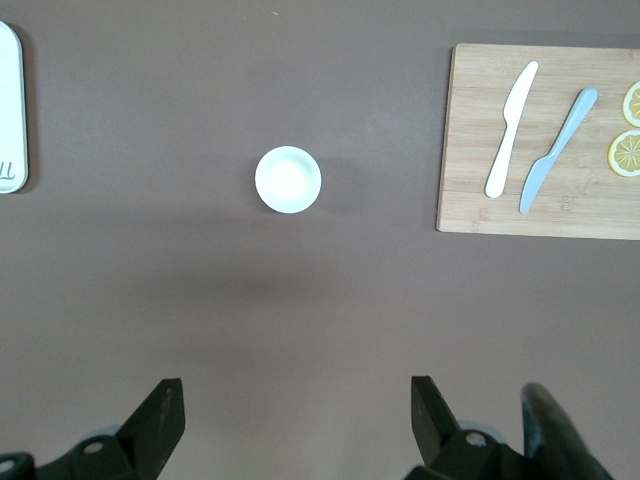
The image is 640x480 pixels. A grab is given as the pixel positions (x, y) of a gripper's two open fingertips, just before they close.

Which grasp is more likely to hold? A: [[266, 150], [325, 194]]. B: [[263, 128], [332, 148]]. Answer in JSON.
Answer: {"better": "A", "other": "slips"}

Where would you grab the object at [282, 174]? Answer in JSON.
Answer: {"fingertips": [[285, 143], [298, 214]]}

